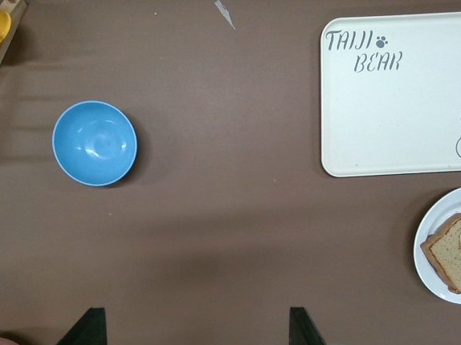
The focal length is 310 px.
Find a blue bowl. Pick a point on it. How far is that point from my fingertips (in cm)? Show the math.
Where the fingertips would meet: at (199, 313), depth ~ 16.4 cm
Blue bowl: at (93, 136), depth ~ 52.7 cm
Forward = object depth - fingertip depth = 52.7 - 16.4 = 36.3 cm
Right of the fingertips ~ -20.2 cm
Down from the fingertips ~ -16.3 cm
Total distance = sqrt(forward**2 + right**2 + down**2) = sqrt(36.3**2 + (-20.2)**2 + (-16.3)**2) = 44.6 cm
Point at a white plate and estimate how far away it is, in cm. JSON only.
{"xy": [455, 200], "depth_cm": 54.9}
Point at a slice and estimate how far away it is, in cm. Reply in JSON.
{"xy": [443, 249], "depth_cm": 54.0}
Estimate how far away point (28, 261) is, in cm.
56.8
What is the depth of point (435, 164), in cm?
55.4
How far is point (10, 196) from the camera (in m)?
0.551
